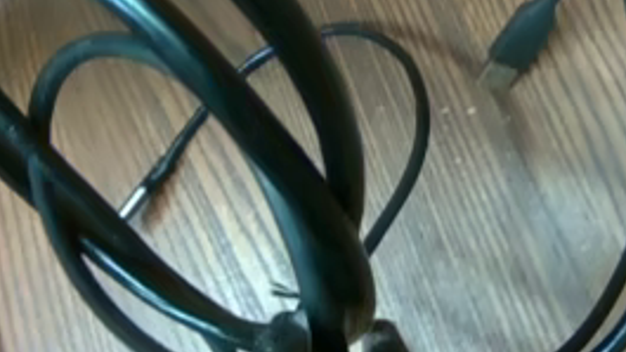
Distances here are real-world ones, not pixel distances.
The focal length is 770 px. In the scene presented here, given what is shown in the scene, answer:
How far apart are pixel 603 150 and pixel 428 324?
92 millimetres

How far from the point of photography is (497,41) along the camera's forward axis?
286 millimetres

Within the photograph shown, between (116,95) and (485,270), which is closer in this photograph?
(485,270)

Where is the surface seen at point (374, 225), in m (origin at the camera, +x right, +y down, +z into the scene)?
(0.025, 0.019, 0.309)

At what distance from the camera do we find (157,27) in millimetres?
85

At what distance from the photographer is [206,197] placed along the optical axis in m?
0.353

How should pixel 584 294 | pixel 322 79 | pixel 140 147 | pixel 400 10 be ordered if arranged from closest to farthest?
pixel 322 79
pixel 584 294
pixel 400 10
pixel 140 147

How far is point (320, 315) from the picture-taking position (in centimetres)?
9.3

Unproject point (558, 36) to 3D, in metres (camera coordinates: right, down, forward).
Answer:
(0.091, -0.052, 0.277)

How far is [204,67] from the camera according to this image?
8.6cm

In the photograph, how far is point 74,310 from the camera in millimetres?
387

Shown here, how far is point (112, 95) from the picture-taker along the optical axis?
15.16 inches

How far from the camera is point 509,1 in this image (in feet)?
0.941

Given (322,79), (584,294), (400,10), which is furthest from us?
(400,10)

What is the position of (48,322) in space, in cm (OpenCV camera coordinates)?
(-12.9, 7.0, 39.6)

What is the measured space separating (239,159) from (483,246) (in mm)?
116

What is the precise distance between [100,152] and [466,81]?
0.190m

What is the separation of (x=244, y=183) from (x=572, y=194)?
14.1cm

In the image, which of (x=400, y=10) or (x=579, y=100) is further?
(x=400, y=10)

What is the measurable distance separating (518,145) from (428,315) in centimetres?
7.3

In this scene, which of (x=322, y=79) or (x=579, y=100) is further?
(x=579, y=100)

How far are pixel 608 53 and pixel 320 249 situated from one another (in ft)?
0.694

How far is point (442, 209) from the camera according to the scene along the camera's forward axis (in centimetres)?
29.7
